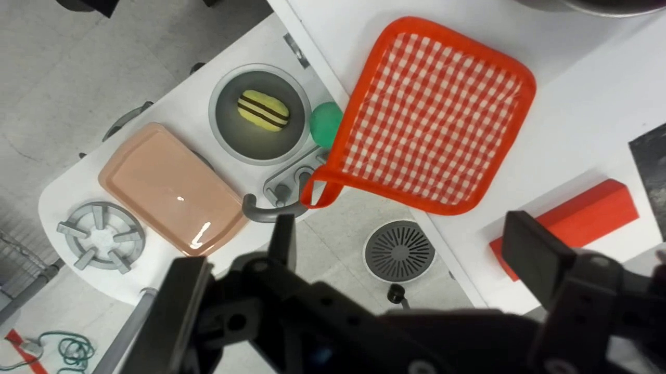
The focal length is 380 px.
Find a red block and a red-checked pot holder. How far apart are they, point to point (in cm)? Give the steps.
Red block: at (588, 215), depth ≈ 25.0 cm
Red-checked pot holder: at (432, 117), depth ≈ 23.0 cm
Offset in the image plane ≈ 12.3 cm
Depth offset = 25.0 − 23.0 = 2.0 cm
Distance = √(offset in the image plane² + depth offset²) = √(12.3² + 2.0²) = 12.5 cm
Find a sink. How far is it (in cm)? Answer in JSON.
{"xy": [223, 135], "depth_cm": 61.6}
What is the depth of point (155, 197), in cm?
62.6
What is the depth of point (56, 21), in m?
0.95
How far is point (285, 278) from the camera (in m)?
0.11
